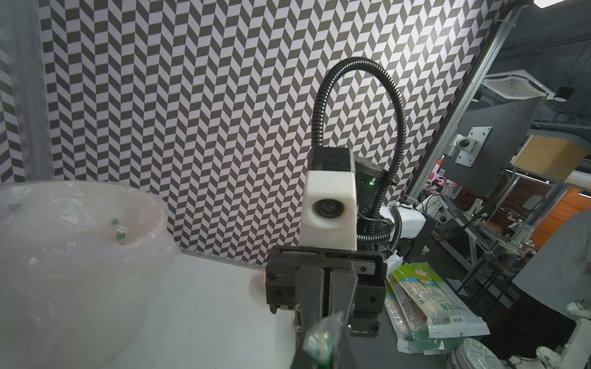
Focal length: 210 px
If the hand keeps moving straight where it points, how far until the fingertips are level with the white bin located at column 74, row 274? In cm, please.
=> 10.7
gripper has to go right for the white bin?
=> No
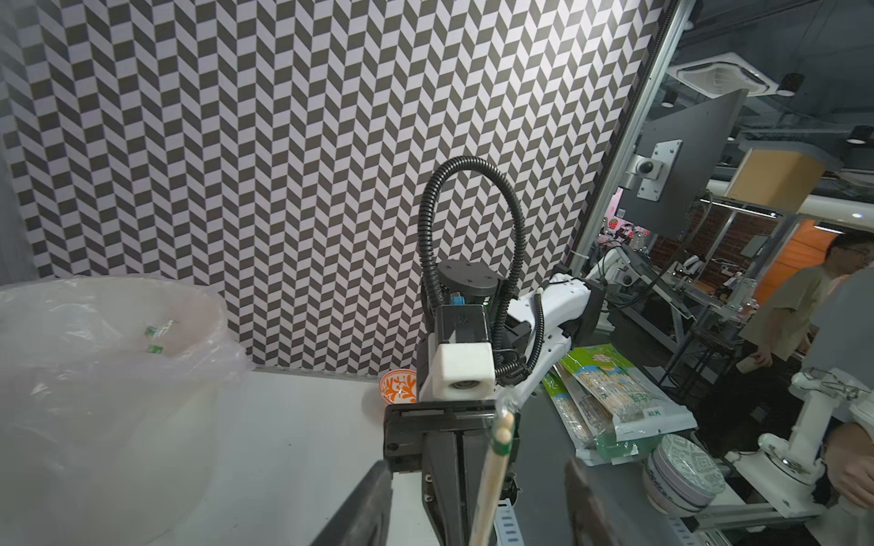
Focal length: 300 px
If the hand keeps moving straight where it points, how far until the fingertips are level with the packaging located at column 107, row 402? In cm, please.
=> 11.8
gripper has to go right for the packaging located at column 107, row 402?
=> No
